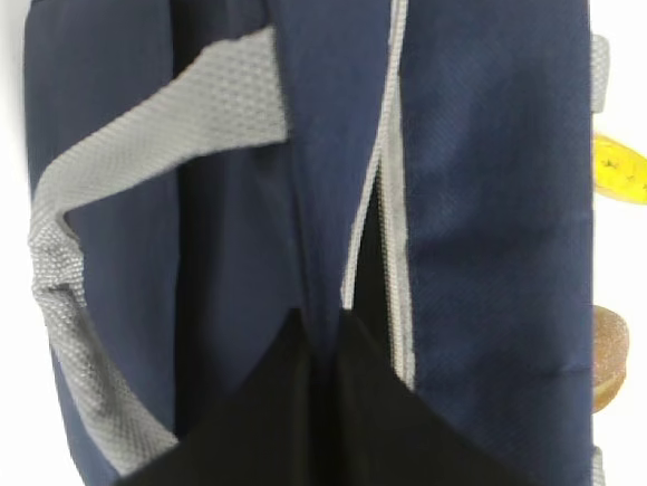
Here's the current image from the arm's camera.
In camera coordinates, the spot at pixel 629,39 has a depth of 40.7 cm.
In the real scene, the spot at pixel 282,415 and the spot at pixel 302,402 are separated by 0.6 cm, point to point.
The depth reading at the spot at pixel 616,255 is 42.9 cm.
